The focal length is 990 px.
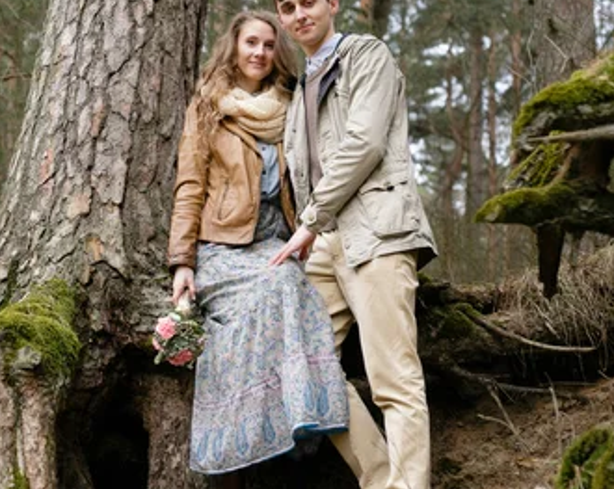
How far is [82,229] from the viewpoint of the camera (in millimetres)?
4445

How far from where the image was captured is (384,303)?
4.11 metres

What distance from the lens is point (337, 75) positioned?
14.5 feet

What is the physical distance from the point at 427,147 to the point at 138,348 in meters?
19.8

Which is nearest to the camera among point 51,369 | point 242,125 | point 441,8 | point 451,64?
point 51,369

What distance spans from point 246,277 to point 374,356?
2.29ft

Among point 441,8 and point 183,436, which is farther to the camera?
point 441,8

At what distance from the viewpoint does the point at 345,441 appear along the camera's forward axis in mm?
4201

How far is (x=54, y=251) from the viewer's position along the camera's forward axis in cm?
438

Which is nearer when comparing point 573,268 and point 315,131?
point 315,131

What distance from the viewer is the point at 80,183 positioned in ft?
14.9

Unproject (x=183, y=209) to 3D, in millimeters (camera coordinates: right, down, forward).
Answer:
(-572, -164, 4525)

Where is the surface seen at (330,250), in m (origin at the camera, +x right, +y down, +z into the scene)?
(0.10, 0.02, 4.41)

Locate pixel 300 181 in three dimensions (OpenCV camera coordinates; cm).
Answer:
(-3, -29, 447)

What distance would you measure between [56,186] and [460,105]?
62.7ft

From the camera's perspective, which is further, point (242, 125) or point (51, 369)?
point (242, 125)

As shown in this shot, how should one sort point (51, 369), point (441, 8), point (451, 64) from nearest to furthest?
1. point (51, 369)
2. point (441, 8)
3. point (451, 64)

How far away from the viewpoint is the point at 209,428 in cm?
422

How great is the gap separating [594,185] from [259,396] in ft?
5.59

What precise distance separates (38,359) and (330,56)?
1.85m

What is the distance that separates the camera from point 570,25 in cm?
751

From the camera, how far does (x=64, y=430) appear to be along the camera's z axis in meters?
4.23

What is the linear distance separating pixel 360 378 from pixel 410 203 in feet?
3.65
